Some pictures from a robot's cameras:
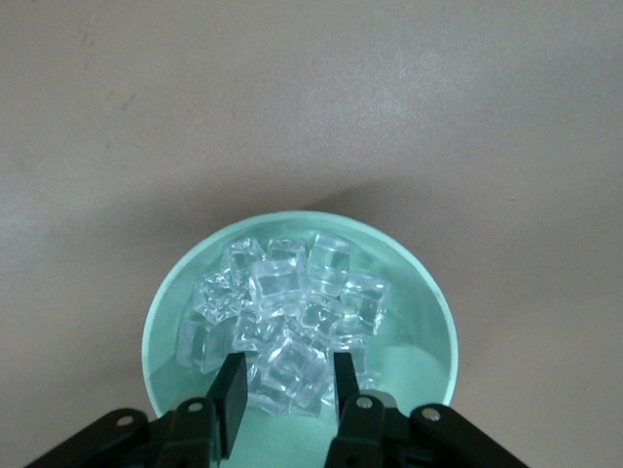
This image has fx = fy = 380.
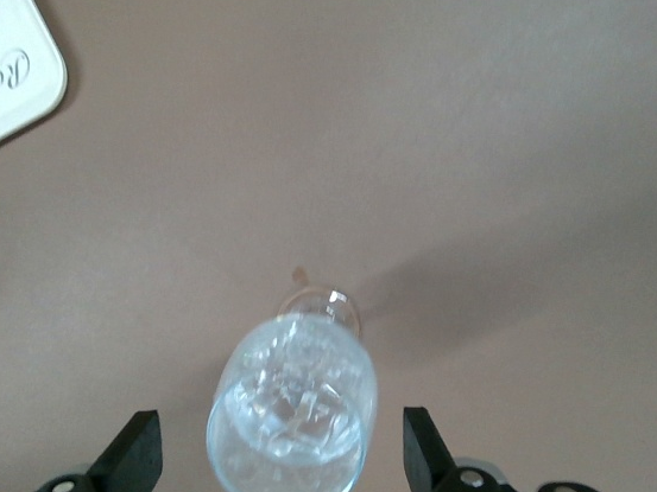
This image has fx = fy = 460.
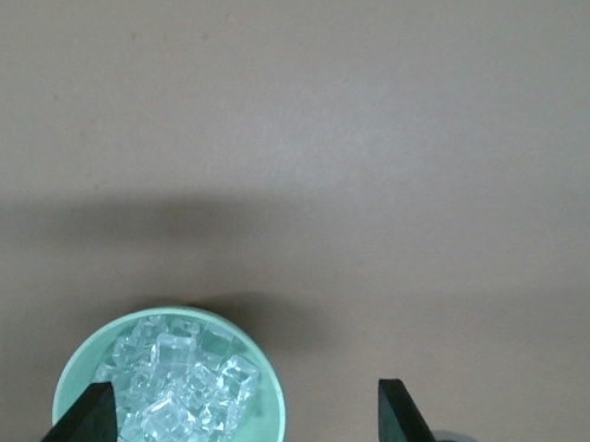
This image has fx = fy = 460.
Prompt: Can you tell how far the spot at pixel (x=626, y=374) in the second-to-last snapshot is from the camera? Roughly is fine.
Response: Around 14 in.

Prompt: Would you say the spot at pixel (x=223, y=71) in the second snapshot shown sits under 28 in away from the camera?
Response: yep

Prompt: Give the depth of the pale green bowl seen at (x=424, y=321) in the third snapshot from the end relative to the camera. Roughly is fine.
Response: Approximately 7 in.

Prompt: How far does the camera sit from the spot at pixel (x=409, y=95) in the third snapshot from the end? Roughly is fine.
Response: Maybe 7 in.

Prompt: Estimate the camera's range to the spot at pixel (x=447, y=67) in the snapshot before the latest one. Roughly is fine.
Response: It's roughly 14 in from the lens.

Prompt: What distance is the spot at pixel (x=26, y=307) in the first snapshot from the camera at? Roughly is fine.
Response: Estimated at 8 in.

